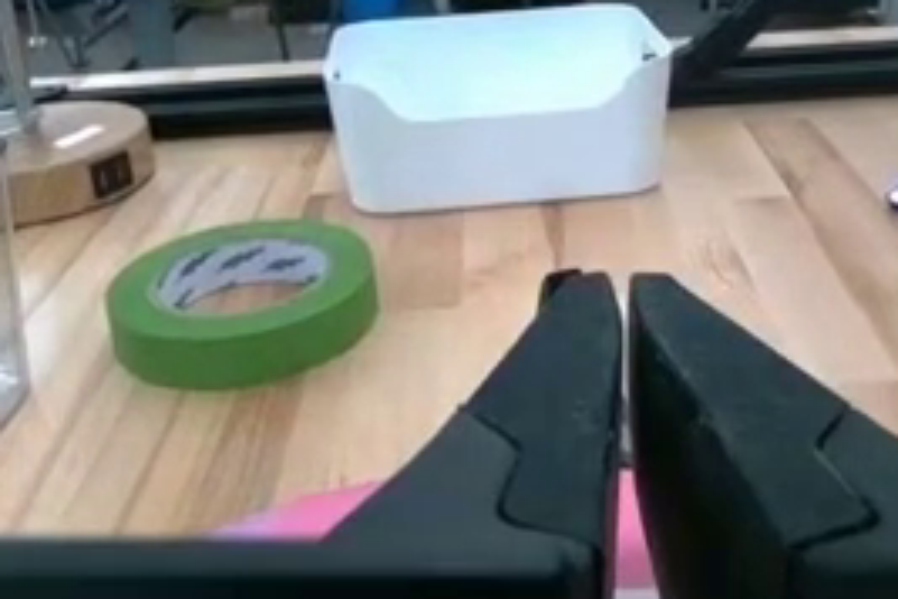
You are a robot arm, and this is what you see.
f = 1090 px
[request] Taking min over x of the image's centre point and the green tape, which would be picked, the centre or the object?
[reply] the object
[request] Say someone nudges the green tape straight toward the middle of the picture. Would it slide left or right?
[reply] right
